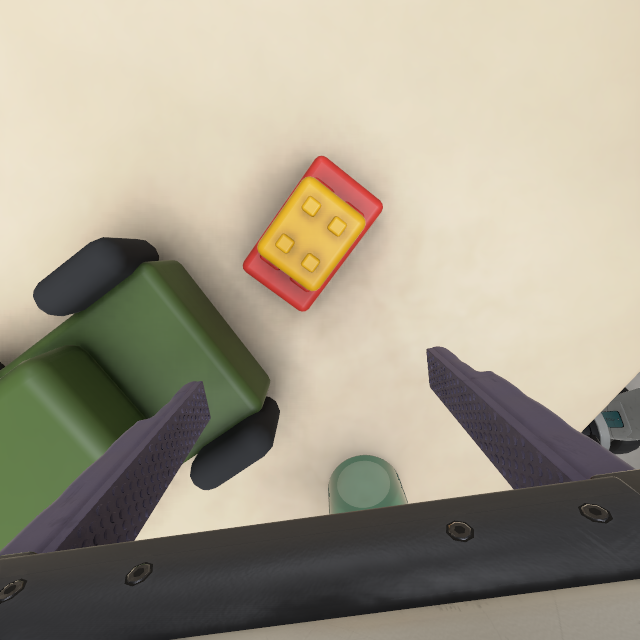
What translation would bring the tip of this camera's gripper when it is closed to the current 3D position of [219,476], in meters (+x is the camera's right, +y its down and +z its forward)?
(-0.064, 0.065, 0.026)

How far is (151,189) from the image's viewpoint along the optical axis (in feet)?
0.897

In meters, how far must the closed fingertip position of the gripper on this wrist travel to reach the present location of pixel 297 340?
0.097

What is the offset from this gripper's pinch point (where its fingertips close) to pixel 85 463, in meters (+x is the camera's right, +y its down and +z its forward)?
(-0.130, 0.043, -0.007)

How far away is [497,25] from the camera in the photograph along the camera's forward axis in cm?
25.4

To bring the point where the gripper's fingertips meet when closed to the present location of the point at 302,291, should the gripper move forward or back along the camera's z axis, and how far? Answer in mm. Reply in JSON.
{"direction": "forward", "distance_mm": 55}

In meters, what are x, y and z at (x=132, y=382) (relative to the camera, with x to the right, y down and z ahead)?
(-0.128, 0.043, 0.241)

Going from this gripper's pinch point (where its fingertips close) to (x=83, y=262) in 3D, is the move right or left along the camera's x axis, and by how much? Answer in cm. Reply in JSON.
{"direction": "left", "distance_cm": 13.4}

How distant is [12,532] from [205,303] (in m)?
0.177

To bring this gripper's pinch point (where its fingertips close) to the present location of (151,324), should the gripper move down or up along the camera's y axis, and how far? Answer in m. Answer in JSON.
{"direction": "up", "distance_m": 0.034}

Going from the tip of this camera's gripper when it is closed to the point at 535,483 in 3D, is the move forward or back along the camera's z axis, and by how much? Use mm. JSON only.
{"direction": "back", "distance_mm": 103}

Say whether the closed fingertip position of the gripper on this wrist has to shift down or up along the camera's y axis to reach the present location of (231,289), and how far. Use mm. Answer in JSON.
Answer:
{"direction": "up", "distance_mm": 62}

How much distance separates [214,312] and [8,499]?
0.163 metres

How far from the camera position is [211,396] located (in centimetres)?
24.4

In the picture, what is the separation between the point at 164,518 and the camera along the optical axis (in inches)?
13.04

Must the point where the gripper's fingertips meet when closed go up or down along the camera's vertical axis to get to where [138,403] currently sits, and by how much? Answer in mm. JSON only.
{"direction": "down", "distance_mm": 21}

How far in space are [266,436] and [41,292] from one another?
0.159 m

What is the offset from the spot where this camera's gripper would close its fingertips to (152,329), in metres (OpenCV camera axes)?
(-0.109, -0.031, 0.029)

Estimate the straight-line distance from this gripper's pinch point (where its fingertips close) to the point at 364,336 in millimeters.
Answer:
104

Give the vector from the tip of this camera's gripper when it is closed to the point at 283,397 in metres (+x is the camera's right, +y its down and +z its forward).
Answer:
(-0.030, 0.031, 0.103)
